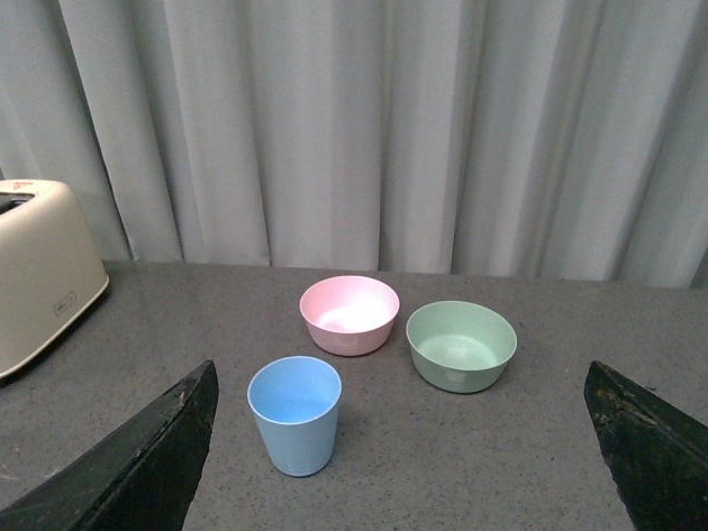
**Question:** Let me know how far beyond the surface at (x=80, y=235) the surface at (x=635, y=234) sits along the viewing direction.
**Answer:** approx. 10.4 cm

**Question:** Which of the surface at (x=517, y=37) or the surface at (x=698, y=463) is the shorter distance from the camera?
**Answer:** the surface at (x=698, y=463)

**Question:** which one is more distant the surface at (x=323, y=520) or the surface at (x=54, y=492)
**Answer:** the surface at (x=323, y=520)

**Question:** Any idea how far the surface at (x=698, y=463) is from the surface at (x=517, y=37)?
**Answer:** approx. 58.9 cm

